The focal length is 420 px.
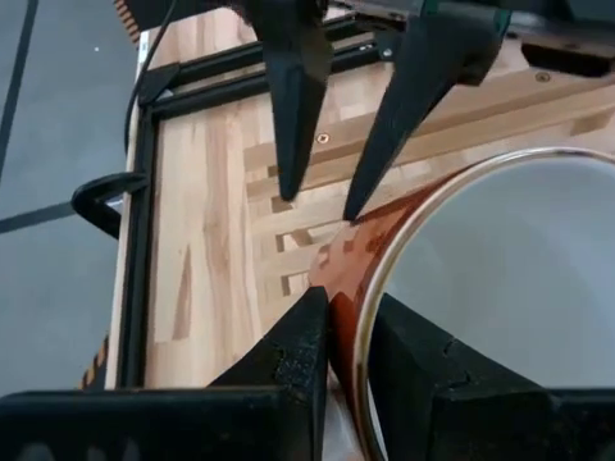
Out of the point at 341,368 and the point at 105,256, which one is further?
the point at 105,256

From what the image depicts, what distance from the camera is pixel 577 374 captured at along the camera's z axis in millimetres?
131

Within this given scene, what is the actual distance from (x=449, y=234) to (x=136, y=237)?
0.434 m

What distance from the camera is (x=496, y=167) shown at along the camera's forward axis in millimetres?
98

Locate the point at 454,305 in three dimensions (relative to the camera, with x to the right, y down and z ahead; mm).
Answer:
(46, 24, 130)

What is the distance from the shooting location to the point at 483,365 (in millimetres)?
64

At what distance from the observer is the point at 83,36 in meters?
2.202

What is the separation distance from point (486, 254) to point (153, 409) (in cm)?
11.4

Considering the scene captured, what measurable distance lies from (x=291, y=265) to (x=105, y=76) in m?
2.015

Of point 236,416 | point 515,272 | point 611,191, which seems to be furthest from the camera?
point 515,272

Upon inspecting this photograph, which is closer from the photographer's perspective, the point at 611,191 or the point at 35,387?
the point at 611,191

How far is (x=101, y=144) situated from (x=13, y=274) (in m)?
0.635

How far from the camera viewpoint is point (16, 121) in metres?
2.009

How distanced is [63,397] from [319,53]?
0.615 feet

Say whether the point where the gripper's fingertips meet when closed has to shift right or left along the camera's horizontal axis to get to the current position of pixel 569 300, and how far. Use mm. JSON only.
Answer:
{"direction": "right", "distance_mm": 74}

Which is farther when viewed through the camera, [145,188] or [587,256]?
[145,188]

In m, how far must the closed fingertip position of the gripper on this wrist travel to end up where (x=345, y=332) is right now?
0.021

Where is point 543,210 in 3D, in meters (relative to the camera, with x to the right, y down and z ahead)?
(0.067, -0.006, 0.116)

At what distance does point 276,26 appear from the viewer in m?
0.178

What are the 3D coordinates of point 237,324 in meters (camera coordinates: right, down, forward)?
(-0.070, 0.094, 0.412)

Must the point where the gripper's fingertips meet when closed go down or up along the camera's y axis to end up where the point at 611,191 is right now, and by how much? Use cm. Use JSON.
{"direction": "up", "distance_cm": 3.0}

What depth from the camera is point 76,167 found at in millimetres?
1768

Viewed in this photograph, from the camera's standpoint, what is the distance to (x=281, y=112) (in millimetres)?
187

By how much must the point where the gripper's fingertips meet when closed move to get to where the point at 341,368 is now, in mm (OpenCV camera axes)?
(-3, 10, -20)

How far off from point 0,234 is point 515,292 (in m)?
2.057

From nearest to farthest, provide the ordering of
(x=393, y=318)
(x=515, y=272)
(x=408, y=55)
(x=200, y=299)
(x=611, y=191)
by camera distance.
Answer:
(x=393, y=318) → (x=611, y=191) → (x=515, y=272) → (x=408, y=55) → (x=200, y=299)

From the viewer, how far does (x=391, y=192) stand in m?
0.399
